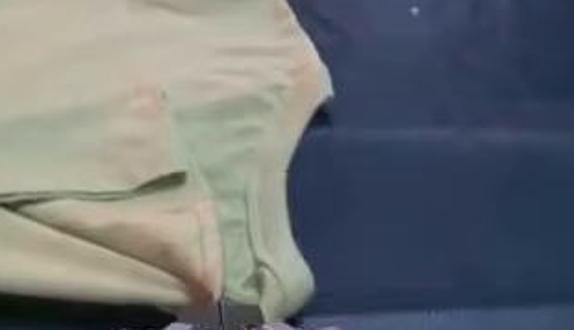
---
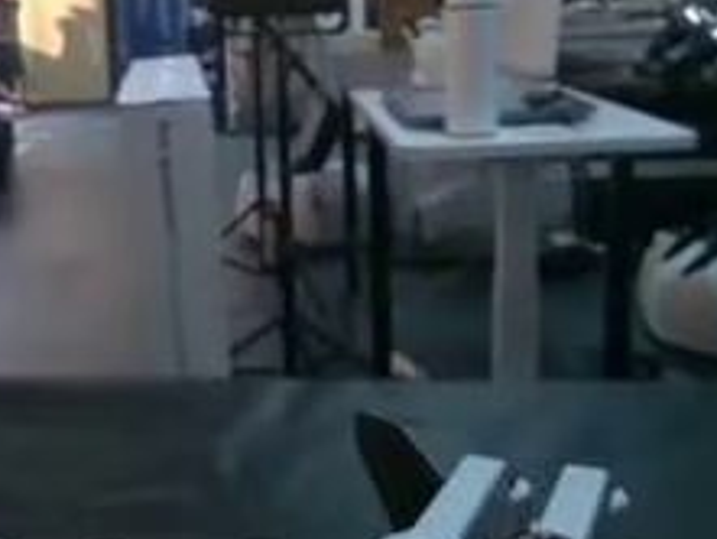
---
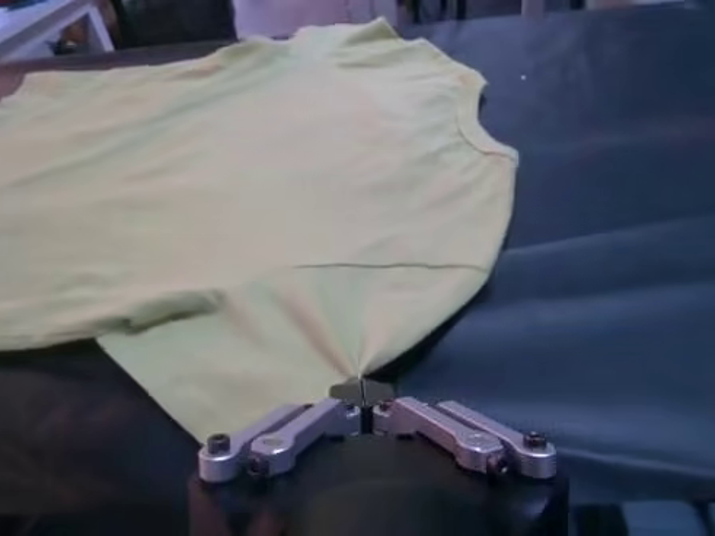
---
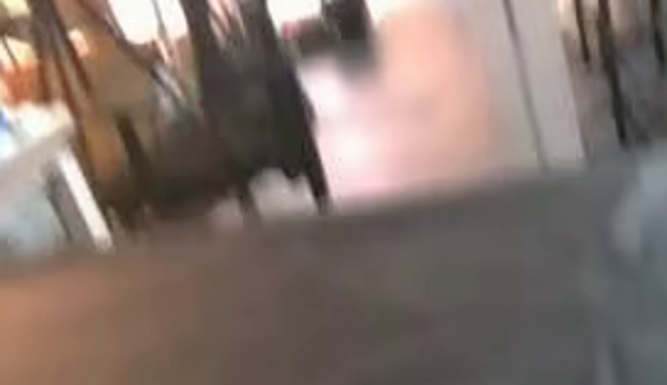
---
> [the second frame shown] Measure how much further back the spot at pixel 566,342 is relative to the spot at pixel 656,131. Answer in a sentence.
The difference in camera distance, the spot at pixel 566,342 minus the spot at pixel 656,131, is 1581 millimeters.
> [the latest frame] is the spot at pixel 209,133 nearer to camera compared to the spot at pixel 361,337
No
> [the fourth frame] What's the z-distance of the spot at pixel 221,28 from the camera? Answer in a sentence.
The spot at pixel 221,28 appears at a camera distance of 1925 millimeters.
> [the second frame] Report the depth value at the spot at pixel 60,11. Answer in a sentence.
The range from the camera to the spot at pixel 60,11 is 7364 millimeters.
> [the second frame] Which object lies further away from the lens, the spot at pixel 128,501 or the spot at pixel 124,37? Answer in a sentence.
Of the spot at pixel 128,501 and the spot at pixel 124,37, the more remote from the camera is the spot at pixel 124,37.
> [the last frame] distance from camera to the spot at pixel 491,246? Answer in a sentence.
Looking through the camera, the spot at pixel 491,246 is about 431 millimeters away.
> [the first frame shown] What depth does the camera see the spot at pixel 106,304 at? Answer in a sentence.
The camera sees the spot at pixel 106,304 at a depth of 251 millimeters.
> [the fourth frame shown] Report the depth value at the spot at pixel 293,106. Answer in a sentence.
By my estimate, the spot at pixel 293,106 is 2075 millimeters from the camera.
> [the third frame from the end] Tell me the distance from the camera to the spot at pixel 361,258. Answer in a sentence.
Along the camera's viewing axis, the spot at pixel 361,258 is 3673 millimeters out.
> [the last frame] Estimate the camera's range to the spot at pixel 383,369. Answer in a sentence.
Looking through the camera, the spot at pixel 383,369 is about 358 millimeters away.
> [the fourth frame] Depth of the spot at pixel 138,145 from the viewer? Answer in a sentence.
The spot at pixel 138,145 is at a depth of 1931 millimeters.
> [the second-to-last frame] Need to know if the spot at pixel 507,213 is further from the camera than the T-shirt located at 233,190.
No
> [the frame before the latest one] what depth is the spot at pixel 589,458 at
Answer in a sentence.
Measured from the camera, the spot at pixel 589,458 is 217 millimeters away.
